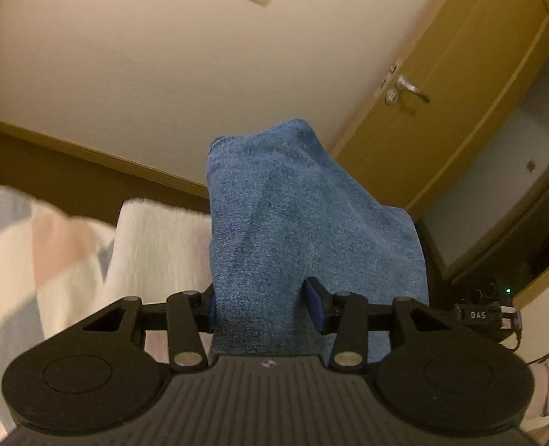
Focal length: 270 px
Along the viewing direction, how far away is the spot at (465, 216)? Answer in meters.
1.953

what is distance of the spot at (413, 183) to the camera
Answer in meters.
1.183

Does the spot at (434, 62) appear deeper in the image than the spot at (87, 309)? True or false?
true

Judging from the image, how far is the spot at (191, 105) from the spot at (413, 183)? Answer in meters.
1.070

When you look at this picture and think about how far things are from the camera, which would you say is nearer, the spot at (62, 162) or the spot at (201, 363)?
spot at (201, 363)

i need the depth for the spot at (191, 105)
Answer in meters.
1.050

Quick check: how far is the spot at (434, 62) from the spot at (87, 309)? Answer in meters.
1.111

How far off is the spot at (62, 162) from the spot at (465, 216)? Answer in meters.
2.886

